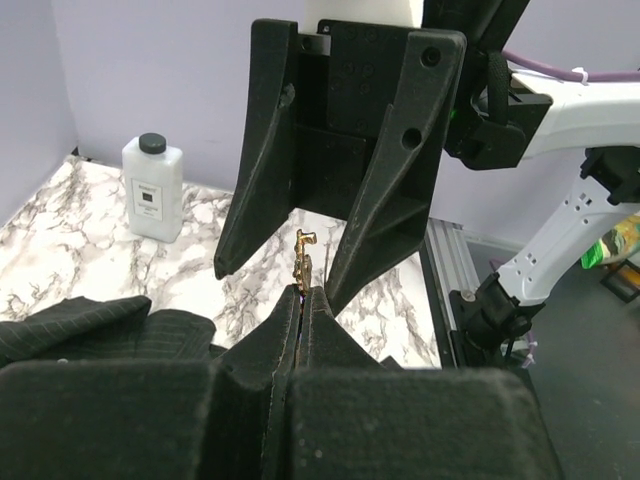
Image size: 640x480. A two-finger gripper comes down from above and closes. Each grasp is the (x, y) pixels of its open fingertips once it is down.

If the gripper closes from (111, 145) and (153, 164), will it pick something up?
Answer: No

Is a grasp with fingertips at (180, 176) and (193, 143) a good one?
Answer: No

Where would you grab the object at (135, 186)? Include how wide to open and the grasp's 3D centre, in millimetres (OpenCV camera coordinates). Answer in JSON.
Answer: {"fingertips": [[118, 154], [184, 165]], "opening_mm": 90, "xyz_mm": [-244, -122, 560]}

